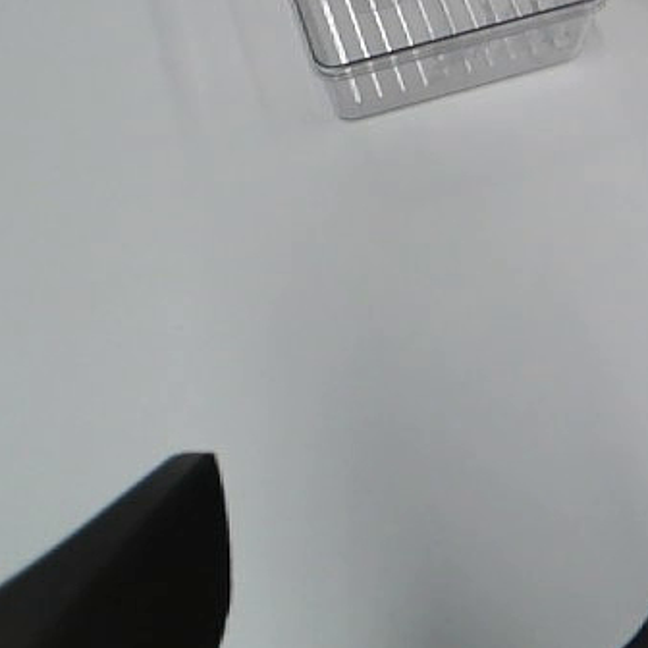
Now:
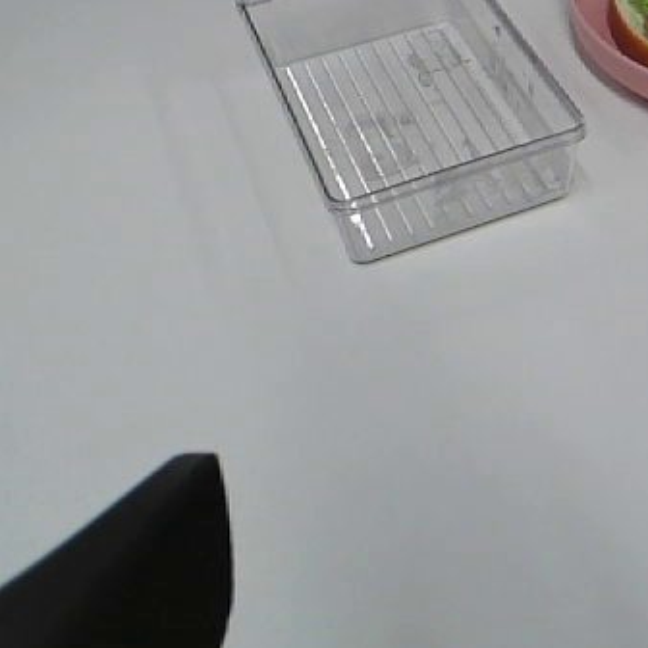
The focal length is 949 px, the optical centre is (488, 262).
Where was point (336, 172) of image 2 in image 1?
[324, 1]
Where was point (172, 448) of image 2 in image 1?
[144, 317]
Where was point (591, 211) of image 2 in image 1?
[601, 78]
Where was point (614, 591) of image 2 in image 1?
[578, 505]
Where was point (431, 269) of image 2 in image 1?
[422, 133]
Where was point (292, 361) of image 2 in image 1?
[270, 229]
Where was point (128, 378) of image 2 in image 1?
[95, 232]
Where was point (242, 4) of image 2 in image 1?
out of view
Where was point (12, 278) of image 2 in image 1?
out of view
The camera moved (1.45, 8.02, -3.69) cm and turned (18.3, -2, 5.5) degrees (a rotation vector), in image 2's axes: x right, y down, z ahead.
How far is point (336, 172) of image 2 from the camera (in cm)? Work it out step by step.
Same point in image 1: (324, 1)
Lens distortion: small
Corrected for the turn = (324, 1) rotated by (-18.3, 2, -5.5) degrees = (354, 325)
Shift in y = 325 - 172 = 153 px
Pixels from centre = 325 - 262 = 63 px
Depth = (focal length · move down - pixels from centre · move ahead) / shift = (949 · 8.02 - 63 · (-3.69)) / 153 = (7610.98 - (-232.47)) / 153 = 7843.45 / 153 = 51.3 cm
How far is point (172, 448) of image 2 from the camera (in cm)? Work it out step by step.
Same point in image 1: (144, 317)
Lens distortion: small
Corrected for the turn = (144, 317) rotated by (-18.3, 2, -5.5) degrees = (178, 670)
Shift in y = 670 - 448 = 222 px
Pixels from centre = 670 - 262 = 408 px
Depth = (focal length · move down - pixels from centre · move ahead) / shift = (949 · 8.02 - 408 · (-3.69)) / 222 = (7610.98 - (-1505.52)) / 222 = 9116.5 / 222 = 41.1 cm
